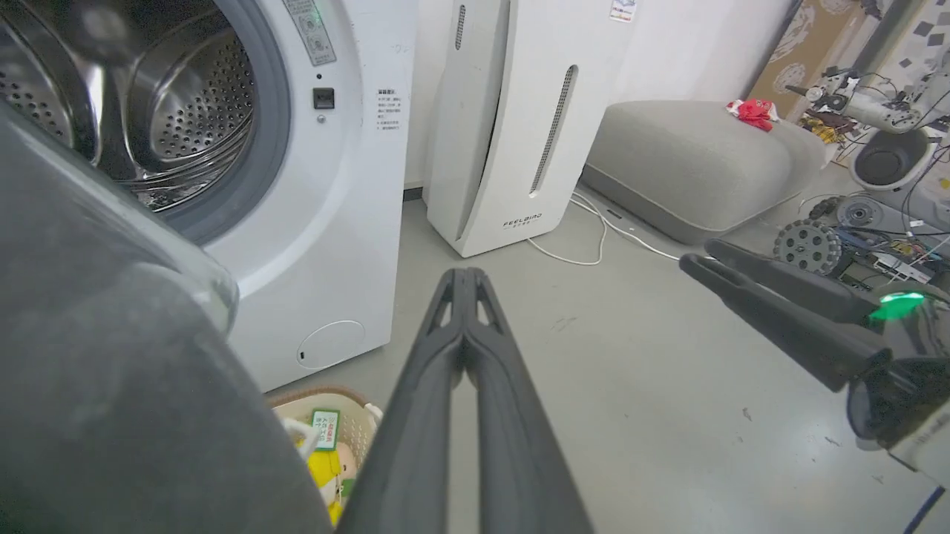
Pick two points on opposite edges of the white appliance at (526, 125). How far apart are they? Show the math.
Actual size ≈ 39.9 cm
Endpoints: (435, 109), (593, 137)
Apparent size = √((593 - 435)² + (137 - 109)²) = 160 px
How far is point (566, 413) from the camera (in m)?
0.68
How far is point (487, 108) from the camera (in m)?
0.75
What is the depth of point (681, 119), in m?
1.23
